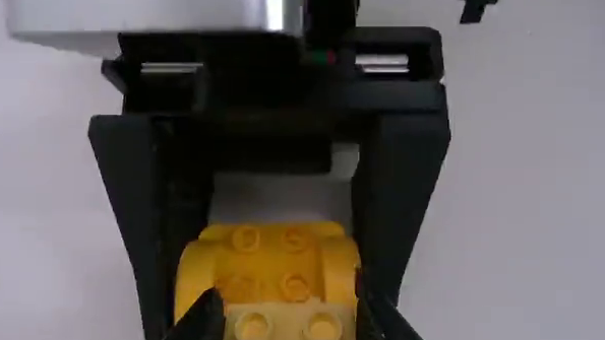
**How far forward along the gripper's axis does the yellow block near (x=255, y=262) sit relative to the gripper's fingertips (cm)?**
approximately 2.4 centimeters

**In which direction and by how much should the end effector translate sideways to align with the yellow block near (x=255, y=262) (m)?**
left by 0.010 meters

